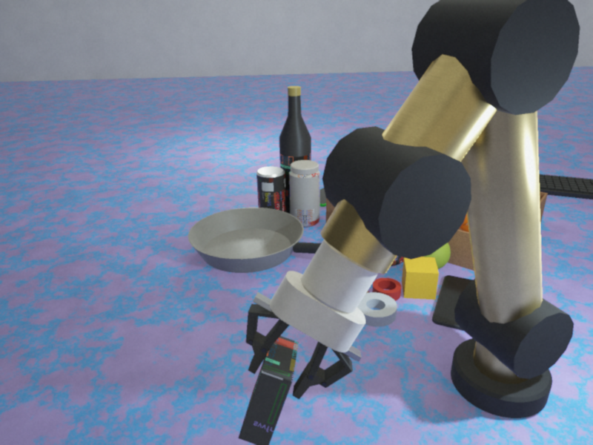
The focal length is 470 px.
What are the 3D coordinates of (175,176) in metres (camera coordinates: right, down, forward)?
(-0.369, -0.141, 1.425)

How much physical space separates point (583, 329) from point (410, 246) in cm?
51.7

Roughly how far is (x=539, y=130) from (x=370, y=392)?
159.8 centimetres

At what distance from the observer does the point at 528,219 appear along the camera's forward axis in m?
0.473

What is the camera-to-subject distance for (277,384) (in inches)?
16.71

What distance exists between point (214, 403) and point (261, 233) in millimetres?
489

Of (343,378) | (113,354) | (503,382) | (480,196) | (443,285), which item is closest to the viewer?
(480,196)

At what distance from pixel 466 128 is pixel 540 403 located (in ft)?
1.280

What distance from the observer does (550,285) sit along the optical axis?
857 mm

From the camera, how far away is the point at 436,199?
39.0 cm

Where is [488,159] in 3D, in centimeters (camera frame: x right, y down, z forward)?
(18.1, -5.9, 44.0)

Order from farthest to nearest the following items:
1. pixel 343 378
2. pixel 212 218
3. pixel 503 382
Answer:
pixel 212 218, pixel 343 378, pixel 503 382

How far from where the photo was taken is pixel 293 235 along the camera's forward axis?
101.5 centimetres

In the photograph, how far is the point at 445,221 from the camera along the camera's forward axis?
40.4 cm

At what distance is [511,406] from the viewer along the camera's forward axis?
0.575 metres

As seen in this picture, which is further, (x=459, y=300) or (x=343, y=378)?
(x=343, y=378)

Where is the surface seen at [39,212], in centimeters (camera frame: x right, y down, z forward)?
(-65.4, -2.5, 119.3)

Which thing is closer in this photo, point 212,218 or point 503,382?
point 503,382

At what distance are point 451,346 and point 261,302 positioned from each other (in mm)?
390

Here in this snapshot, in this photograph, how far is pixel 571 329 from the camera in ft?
1.846

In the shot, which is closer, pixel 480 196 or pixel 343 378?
pixel 480 196

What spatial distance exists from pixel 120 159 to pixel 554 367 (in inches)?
55.07

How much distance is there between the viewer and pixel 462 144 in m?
0.399
